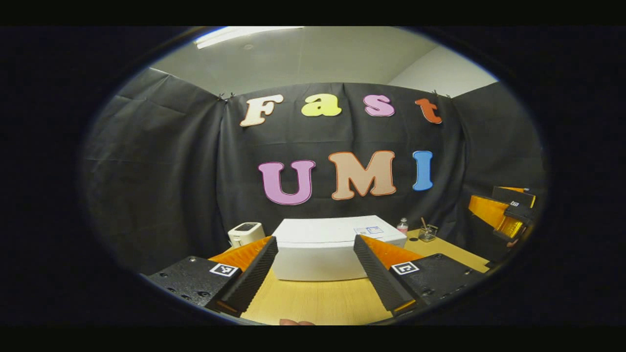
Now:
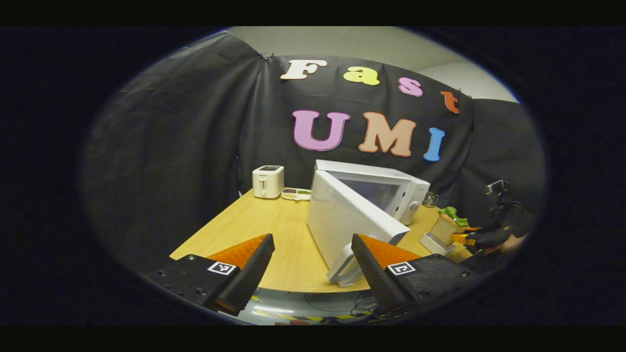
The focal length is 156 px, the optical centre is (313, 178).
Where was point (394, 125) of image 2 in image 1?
[368, 162]
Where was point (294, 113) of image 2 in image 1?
[260, 167]
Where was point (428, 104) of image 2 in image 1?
[403, 122]
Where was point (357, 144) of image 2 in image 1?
[330, 193]
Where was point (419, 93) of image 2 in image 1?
[390, 110]
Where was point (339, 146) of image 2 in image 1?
[311, 198]
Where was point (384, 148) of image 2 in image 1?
[362, 192]
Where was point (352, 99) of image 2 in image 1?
[315, 140]
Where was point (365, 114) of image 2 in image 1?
[330, 157]
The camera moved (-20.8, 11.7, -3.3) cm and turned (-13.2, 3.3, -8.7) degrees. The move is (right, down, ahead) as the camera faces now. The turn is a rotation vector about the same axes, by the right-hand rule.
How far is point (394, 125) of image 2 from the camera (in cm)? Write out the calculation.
Match in image 1: (368, 162)
Lens distortion: too large to triangulate
Depth ≈ 81.3 cm
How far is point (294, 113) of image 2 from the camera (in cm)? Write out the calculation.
Match in image 1: (260, 167)
Lens distortion: too large to triangulate
Depth ≈ 80.9 cm
